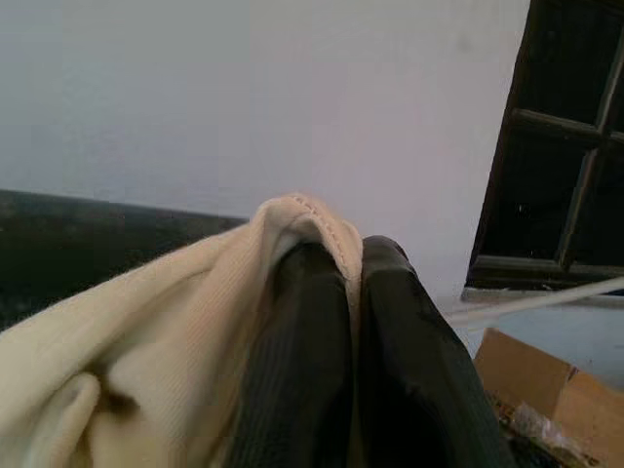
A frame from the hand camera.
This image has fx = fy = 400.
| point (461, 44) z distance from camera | 587 mm |
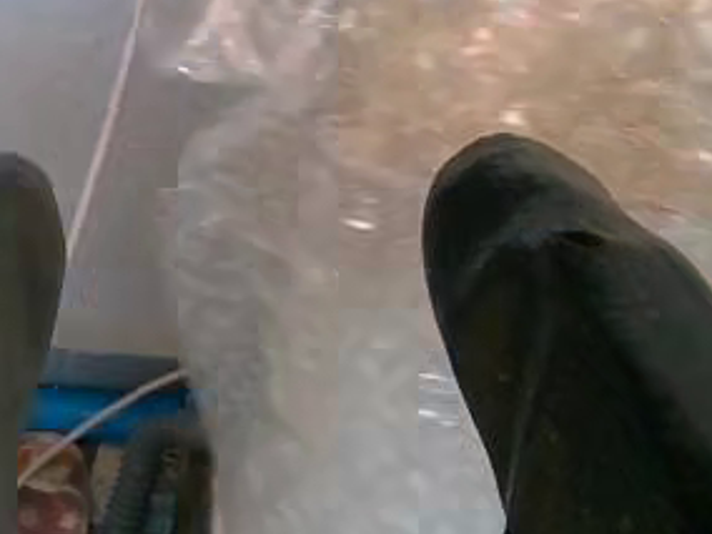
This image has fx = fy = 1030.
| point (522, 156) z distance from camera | 100 mm |
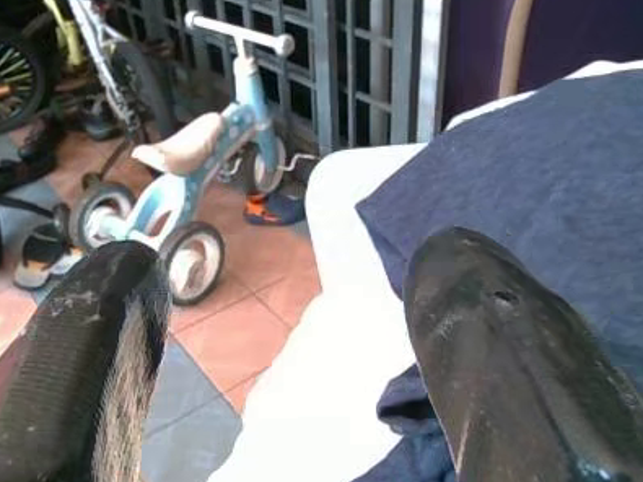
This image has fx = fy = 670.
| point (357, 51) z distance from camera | 1398 mm |
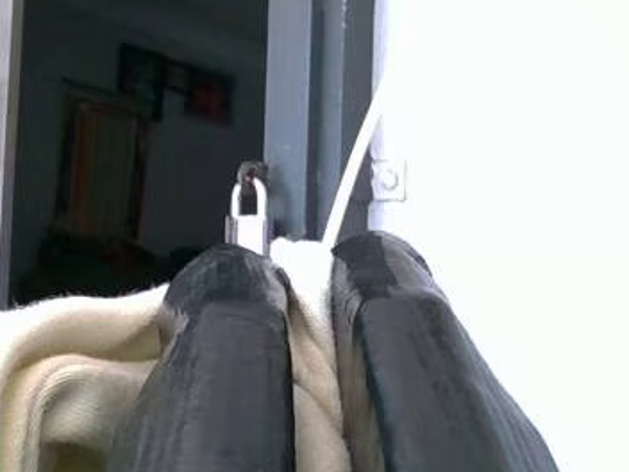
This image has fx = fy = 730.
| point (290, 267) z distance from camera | 91 mm |
